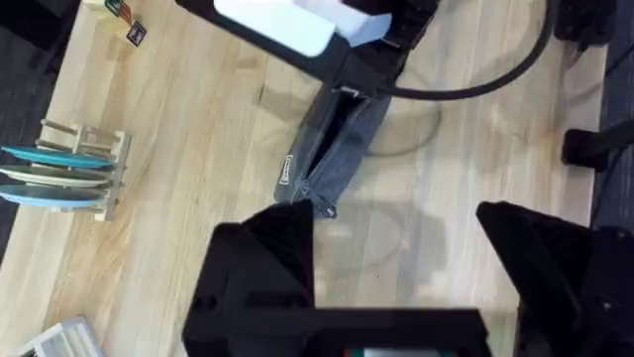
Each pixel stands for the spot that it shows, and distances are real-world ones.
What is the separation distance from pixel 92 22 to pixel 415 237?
575mm

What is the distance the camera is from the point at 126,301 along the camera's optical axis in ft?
1.597

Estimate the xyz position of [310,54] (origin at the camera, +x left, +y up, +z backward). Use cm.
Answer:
(0.2, 7.5, -21.0)

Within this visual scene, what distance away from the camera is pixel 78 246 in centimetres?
50.3

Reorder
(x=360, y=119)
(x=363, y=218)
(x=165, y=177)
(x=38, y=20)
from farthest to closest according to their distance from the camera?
(x=38, y=20), (x=165, y=177), (x=363, y=218), (x=360, y=119)

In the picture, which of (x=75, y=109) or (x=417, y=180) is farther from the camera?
(x=75, y=109)

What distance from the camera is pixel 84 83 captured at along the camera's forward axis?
54.0cm

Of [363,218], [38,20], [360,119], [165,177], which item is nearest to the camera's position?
[360,119]

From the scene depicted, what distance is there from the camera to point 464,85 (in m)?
0.490

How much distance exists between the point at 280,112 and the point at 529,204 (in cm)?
34.9

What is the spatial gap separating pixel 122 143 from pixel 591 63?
64.6cm

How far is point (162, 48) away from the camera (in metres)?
0.537

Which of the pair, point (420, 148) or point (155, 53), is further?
point (155, 53)

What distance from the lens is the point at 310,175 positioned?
397mm

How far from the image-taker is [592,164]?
451 millimetres

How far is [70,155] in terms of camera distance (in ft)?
1.425

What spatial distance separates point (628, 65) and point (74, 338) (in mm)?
806

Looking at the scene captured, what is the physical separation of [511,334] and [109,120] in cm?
61.3

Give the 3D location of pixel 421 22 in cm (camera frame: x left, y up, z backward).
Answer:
(-8.4, 12.5, -28.2)

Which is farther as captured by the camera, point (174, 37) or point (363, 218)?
point (174, 37)

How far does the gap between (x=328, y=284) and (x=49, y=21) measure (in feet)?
5.224

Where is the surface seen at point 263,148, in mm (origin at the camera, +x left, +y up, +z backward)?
(71, 47, -501)

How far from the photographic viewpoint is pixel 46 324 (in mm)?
491
